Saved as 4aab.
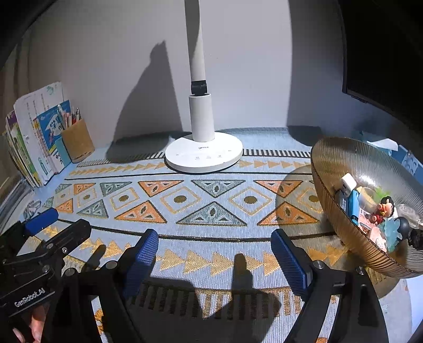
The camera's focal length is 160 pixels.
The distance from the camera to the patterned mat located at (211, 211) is 8.2 in.
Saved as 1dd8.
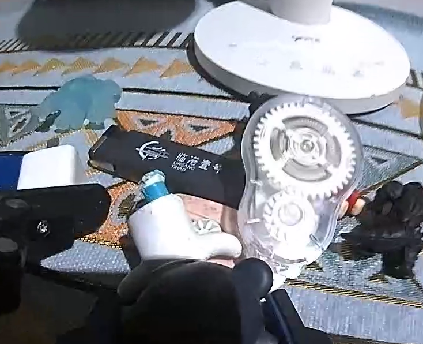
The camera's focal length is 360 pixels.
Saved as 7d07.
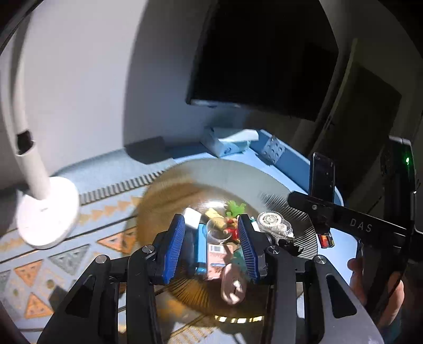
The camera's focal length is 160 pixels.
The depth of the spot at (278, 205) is 11.4 in.
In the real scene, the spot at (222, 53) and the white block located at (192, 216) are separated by 10.9 in, point to point.
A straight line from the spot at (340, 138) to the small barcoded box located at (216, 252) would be 68.6 in long.
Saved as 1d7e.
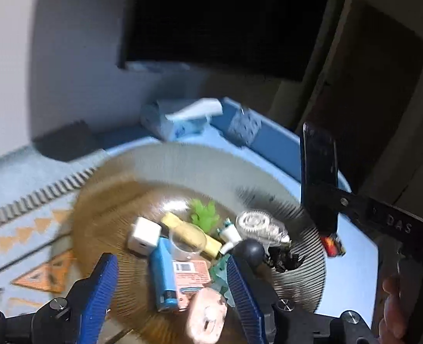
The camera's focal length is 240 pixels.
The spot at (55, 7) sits 8.2 in from the camera.
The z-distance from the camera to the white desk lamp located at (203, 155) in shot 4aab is 11.4 in.
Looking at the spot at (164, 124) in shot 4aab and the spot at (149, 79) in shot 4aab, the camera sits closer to the spot at (149, 79) in shot 4aab.
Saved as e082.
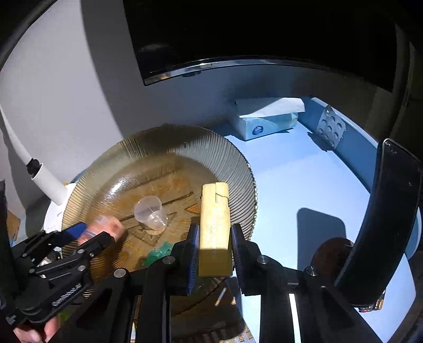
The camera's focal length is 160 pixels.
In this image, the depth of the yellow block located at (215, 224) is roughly 4.7 in.
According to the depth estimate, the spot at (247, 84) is 11.8 in from the camera.
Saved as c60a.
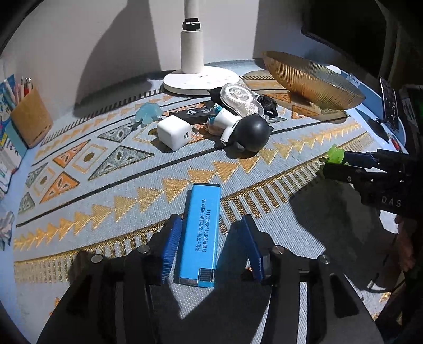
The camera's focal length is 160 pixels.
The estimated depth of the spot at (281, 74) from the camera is 9.4 in.
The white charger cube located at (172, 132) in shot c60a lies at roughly 6.2 in from the camera.
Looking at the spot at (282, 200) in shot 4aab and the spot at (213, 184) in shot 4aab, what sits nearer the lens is the spot at (282, 200) in shot 4aab.
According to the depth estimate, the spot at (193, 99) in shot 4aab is 11.0 in from the camera.
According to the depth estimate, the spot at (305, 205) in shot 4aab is 8.0 in from the camera.
